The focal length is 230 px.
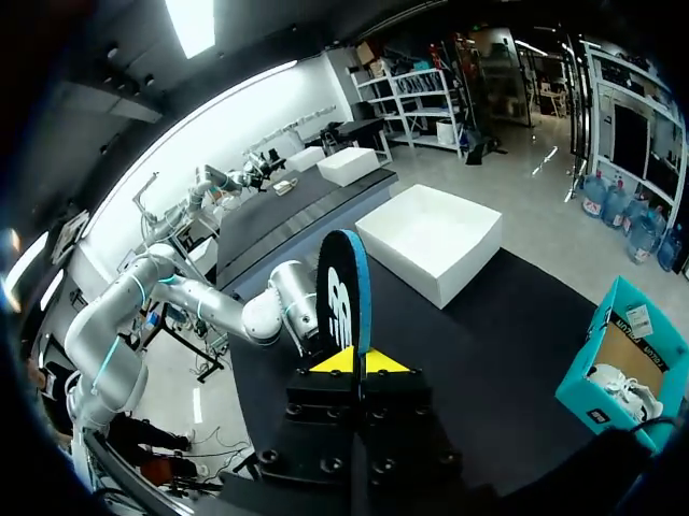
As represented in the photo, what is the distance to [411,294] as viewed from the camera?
25.74 inches

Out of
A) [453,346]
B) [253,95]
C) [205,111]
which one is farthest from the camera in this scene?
[253,95]

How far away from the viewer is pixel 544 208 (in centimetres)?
170.9

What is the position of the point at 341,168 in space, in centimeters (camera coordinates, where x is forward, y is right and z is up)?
(133.2, -12.0, 60.7)

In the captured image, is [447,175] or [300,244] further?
[447,175]

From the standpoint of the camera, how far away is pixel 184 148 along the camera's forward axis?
2762mm

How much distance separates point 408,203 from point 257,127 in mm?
4024

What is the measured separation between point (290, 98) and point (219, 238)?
3.419m

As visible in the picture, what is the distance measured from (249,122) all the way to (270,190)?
2541mm

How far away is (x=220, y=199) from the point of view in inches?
136.52

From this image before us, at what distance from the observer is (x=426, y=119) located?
3427 mm

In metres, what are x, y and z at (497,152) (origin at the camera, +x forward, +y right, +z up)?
(2.746, 2.142, 1.761)

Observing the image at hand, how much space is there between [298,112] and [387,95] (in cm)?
177.6

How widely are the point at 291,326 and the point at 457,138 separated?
336.4 centimetres

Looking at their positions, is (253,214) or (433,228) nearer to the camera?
(433,228)

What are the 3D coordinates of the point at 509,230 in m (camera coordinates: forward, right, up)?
(1.702, 1.337, 0.305)

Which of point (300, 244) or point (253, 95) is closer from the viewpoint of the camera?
point (300, 244)

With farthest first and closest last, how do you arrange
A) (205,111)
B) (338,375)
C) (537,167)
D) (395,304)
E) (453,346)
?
(205,111), (537,167), (395,304), (453,346), (338,375)

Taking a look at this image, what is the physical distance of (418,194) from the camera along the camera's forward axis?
82.6 centimetres

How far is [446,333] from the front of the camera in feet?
1.735

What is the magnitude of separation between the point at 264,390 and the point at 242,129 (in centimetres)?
433.3

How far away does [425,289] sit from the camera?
592 mm

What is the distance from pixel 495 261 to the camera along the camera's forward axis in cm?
61.6
